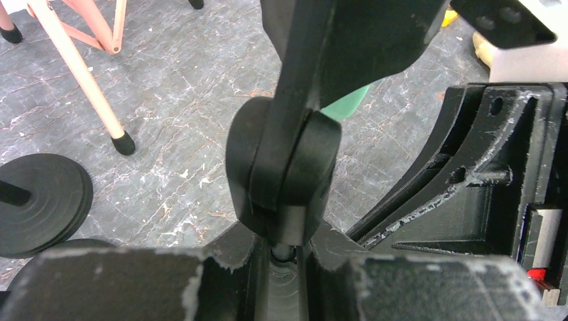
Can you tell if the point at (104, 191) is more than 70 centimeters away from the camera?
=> No
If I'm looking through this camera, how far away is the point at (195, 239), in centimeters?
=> 30.0 centimeters
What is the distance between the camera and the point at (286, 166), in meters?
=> 0.065 meters
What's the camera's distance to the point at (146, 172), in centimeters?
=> 32.6 centimeters
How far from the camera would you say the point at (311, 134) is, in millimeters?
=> 65 millimeters
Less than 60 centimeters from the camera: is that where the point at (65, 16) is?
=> Yes
